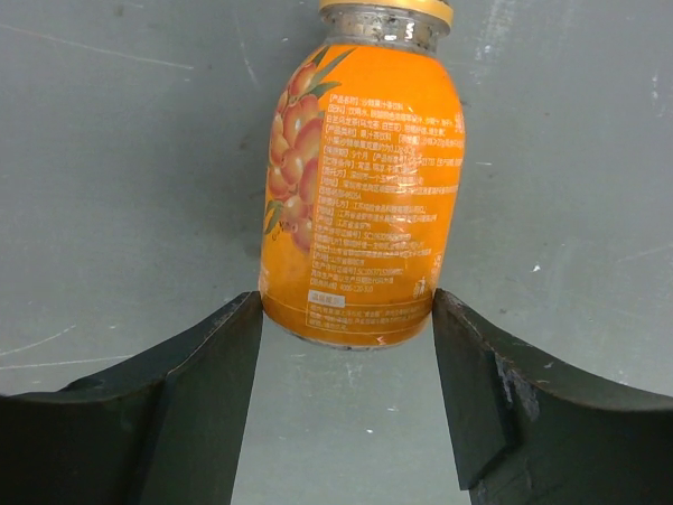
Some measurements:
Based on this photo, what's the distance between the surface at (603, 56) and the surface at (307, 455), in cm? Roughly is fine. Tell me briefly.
They're about 22 cm apart.
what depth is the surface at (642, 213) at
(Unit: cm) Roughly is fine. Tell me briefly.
Roughly 19 cm from the viewpoint.
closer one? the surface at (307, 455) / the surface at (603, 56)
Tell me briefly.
The surface at (603, 56) is closer.
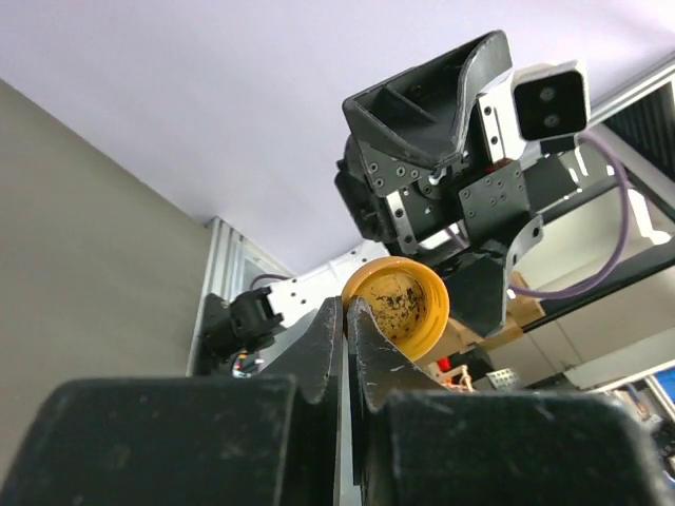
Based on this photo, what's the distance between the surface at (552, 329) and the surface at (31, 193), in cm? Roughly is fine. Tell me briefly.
They're about 439 cm apart.
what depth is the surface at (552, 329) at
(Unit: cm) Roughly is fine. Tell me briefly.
Roughly 407 cm from the viewpoint.
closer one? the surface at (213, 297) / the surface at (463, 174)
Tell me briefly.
The surface at (463, 174) is closer.
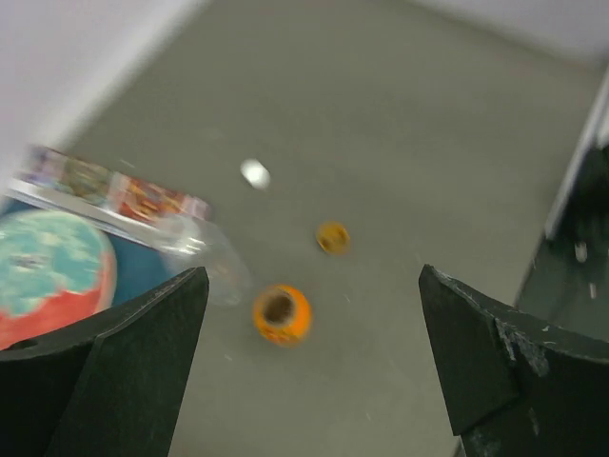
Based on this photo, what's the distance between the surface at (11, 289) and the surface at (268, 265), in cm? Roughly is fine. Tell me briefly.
They're about 34 cm apart.
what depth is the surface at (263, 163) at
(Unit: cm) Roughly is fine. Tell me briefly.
Roughly 57 cm from the viewpoint.
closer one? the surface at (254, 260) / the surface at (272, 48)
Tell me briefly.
The surface at (254, 260) is closer.
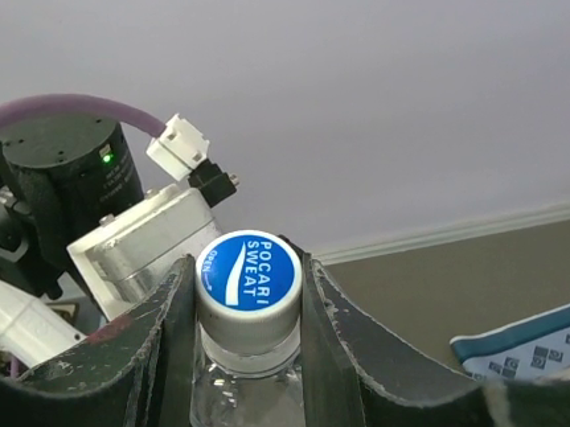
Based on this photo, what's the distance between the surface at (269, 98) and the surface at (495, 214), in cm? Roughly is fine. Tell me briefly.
They're about 44 cm apart.
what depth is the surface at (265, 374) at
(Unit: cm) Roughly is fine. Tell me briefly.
Roughly 15 cm from the viewpoint.
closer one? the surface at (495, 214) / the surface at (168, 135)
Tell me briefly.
The surface at (168, 135) is closer.
